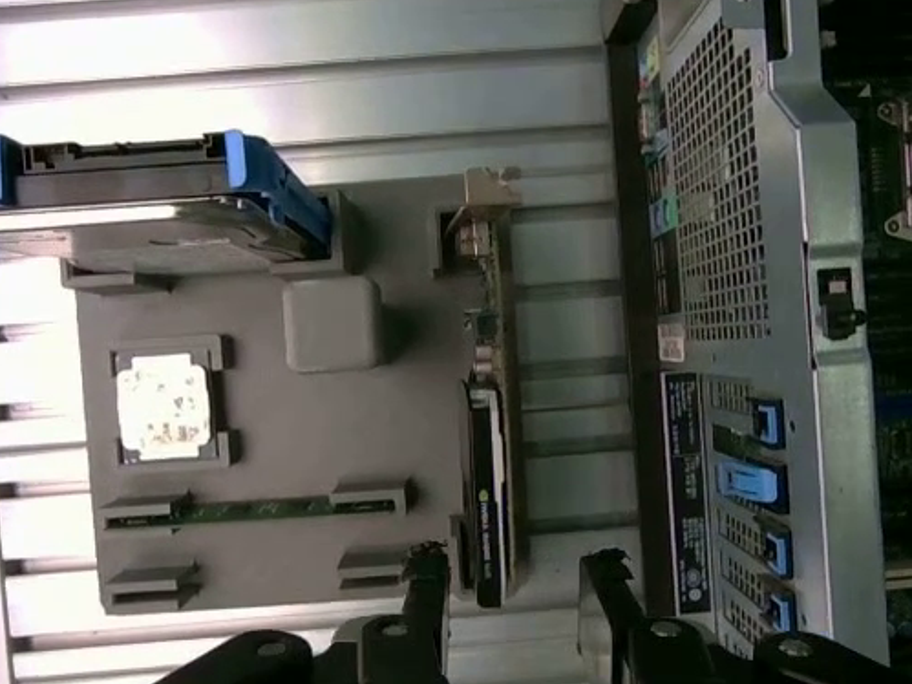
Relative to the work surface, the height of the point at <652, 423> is 1.6 centimeters.
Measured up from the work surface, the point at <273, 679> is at 27.3 centimeters.
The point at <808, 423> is 16.3 centimeters above the work surface.
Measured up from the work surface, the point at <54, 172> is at 15.4 centimeters.
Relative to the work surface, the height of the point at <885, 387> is 1.9 centimeters.
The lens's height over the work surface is 36.5 centimeters.
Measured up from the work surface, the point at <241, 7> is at 0.0 centimeters.
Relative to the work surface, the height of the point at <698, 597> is 1.9 centimeters.
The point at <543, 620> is 0.0 centimeters above the work surface.
